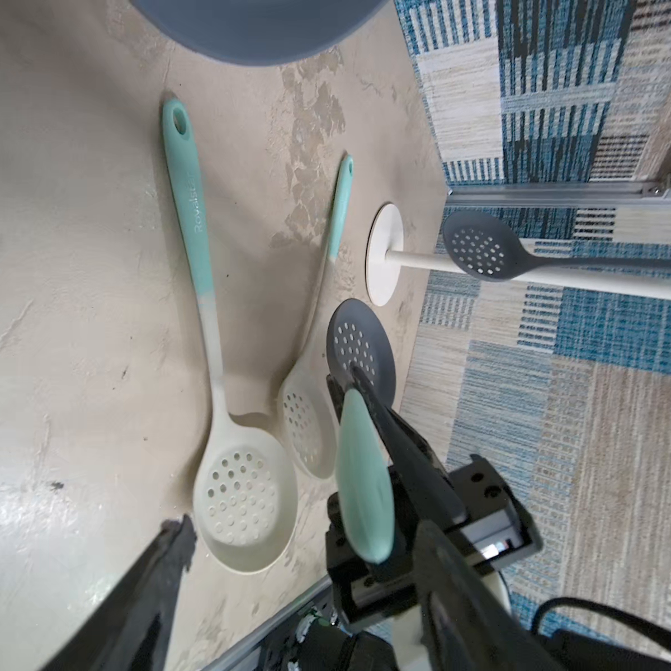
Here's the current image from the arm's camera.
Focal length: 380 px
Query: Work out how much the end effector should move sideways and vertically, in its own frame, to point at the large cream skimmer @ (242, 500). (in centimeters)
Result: 5.0 cm left; 17.3 cm down
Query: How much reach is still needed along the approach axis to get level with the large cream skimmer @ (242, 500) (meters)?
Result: 0.155 m
